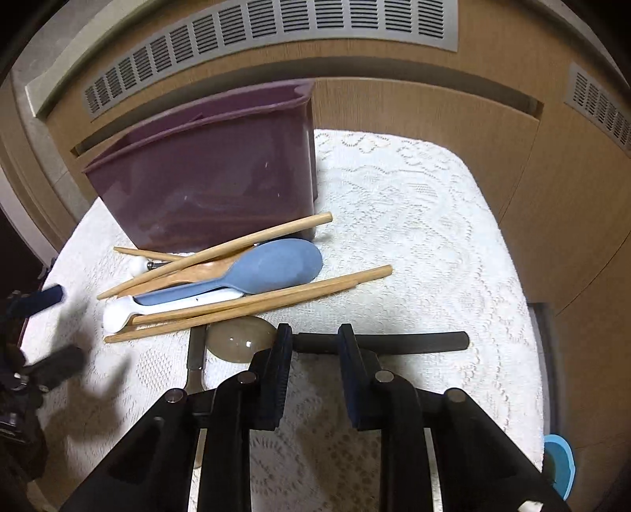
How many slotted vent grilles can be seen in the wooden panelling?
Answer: Two grilles
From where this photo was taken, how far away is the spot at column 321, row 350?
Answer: 13.1 cm
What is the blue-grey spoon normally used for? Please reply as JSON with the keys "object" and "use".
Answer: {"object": "blue-grey spoon", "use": "stirring or serving food"}
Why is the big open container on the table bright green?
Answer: The container is actually purple, not bright green.
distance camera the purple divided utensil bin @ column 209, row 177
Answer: 13.5 cm
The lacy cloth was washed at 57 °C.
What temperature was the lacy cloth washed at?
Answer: 57 °C
